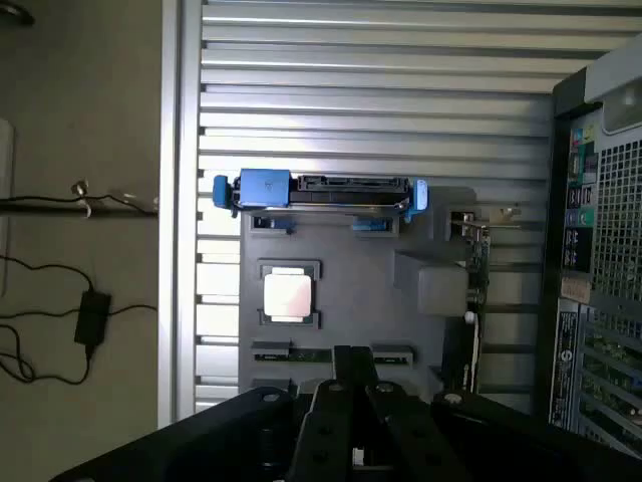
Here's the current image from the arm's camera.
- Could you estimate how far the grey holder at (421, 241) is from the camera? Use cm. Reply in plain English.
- The z-distance from the camera to the grey holder at (421, 241) is 36.4 centimetres.
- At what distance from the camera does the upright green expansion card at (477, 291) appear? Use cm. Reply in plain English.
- The distance from the camera to the upright green expansion card at (477, 291) is 29.4 centimetres.
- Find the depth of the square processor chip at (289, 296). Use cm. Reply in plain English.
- Along the camera's viewing axis, the square processor chip at (289, 296) is 35.5 centimetres out.
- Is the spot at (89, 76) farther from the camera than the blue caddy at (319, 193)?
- Yes
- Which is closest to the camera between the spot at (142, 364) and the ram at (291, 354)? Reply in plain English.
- Checking the spot at (142, 364) against the ram at (291, 354), the one with less depth is the ram at (291, 354).
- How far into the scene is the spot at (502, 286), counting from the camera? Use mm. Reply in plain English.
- Relative to the camera, the spot at (502, 286) sits at a depth of 372 millimetres.
